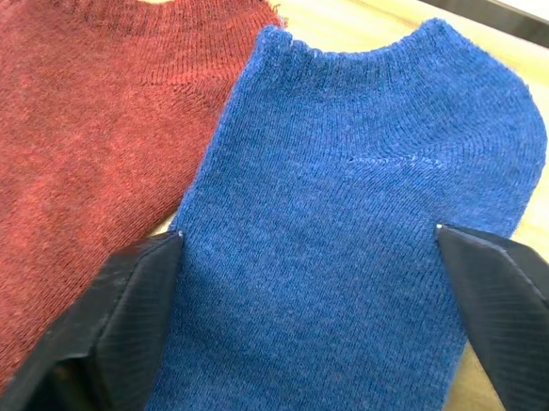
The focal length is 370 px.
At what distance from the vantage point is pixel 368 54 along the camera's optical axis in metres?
0.12

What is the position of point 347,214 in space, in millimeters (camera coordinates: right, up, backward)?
(20, -3, -102)

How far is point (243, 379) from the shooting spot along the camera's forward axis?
0.296ft

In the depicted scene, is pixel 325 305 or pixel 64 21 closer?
pixel 325 305

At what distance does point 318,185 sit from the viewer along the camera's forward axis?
106mm

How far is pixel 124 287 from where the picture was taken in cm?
6.7

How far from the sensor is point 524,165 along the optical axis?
4.13 inches

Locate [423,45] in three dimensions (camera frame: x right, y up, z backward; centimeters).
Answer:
(5.0, 5.4, -12.0)

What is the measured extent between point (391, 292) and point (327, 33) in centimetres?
10.1

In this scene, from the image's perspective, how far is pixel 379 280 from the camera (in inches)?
3.75

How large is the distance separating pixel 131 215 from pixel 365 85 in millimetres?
83

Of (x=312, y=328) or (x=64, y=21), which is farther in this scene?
(x=64, y=21)

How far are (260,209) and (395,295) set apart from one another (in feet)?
0.14

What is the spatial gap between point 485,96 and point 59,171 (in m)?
0.13

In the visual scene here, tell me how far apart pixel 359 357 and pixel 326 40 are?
0.11 meters

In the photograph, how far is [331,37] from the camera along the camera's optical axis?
14.0 cm

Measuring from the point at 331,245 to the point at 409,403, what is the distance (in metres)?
0.04

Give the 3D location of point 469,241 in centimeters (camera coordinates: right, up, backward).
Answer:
(4.4, -0.8, -8.2)

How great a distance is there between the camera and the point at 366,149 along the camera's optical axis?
0.365ft

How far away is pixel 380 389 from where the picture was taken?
0.286 feet

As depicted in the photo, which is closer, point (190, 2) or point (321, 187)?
point (321, 187)
